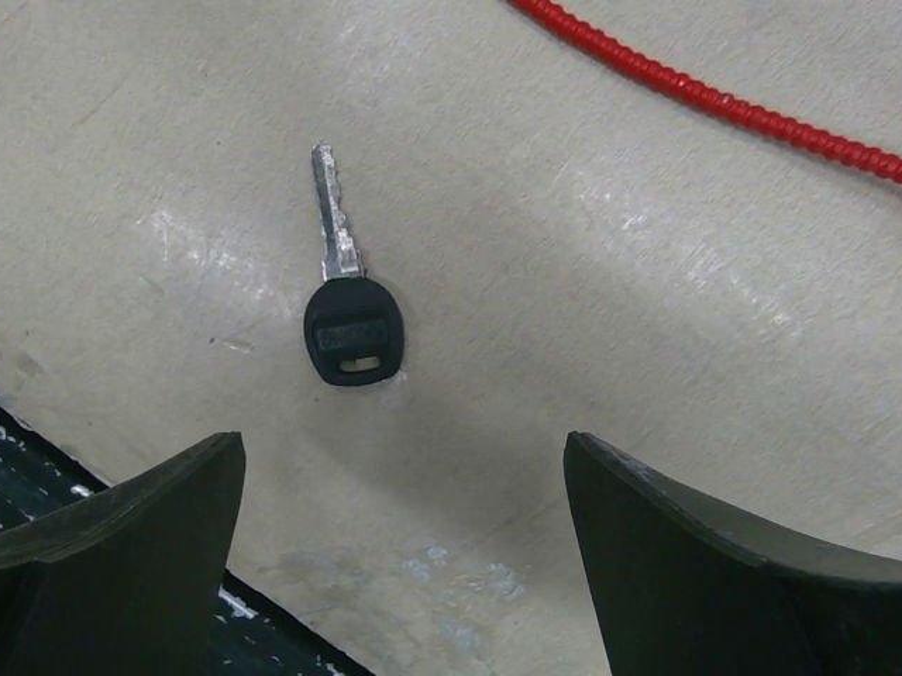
Are my fingertips within 17 millimetres of the small key? -> No
